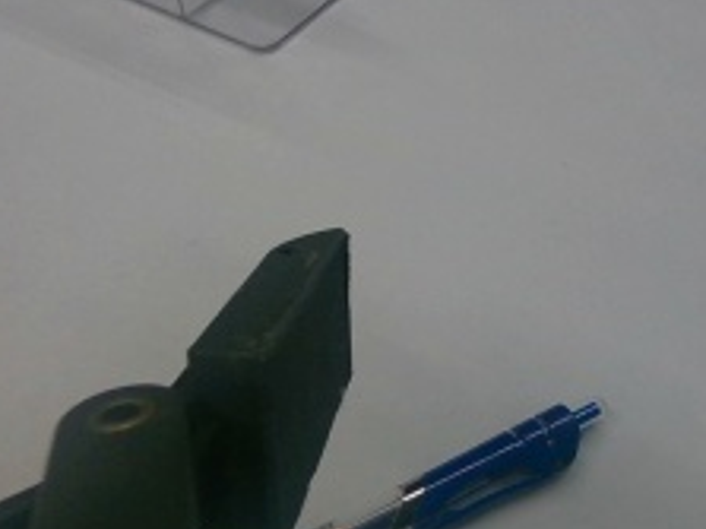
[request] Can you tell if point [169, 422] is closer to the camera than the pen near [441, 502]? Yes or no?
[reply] yes
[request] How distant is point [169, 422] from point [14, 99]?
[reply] 25 cm
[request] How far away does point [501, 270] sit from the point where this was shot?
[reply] 22 cm
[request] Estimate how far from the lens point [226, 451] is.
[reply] 7 cm
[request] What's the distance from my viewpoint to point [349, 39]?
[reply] 29 cm
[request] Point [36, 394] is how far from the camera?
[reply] 20 cm
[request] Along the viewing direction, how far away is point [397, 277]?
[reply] 22 cm
